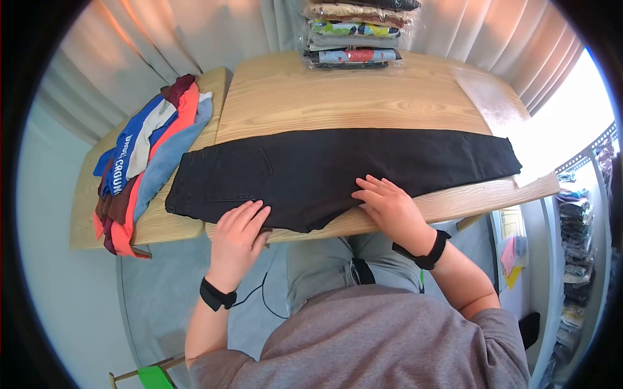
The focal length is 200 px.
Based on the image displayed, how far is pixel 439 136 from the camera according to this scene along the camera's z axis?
1.208ft

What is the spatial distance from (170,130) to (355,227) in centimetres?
52.5

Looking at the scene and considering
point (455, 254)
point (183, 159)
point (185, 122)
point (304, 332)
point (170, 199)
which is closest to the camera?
point (304, 332)

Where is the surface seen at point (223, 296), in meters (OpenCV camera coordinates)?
(-0.151, 0.145, 0.256)

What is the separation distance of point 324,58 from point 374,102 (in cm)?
17.4

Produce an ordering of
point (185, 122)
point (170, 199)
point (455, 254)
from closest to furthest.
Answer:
1. point (455, 254)
2. point (170, 199)
3. point (185, 122)

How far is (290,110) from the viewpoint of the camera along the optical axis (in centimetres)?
41.0

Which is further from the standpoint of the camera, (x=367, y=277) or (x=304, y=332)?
(x=367, y=277)

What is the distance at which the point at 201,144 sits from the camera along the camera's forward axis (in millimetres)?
404

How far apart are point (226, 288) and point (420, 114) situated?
20.81 inches

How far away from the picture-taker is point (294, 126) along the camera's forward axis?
388 mm

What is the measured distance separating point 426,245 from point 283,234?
0.234 m

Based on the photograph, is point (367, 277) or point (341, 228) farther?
point (367, 277)

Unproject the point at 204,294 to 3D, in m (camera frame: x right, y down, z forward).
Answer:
(-0.184, 0.146, 0.249)

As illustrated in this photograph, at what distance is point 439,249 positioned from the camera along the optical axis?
10.28 inches

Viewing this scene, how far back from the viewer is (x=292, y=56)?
1.629ft

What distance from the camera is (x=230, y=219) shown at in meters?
0.295

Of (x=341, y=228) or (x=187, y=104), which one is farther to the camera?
(x=187, y=104)

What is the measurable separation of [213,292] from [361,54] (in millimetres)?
604

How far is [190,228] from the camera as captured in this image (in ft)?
1.155

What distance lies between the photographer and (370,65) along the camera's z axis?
44.7cm

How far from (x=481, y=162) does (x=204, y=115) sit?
702mm

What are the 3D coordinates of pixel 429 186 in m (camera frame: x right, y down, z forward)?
(0.205, -0.031, 0.342)
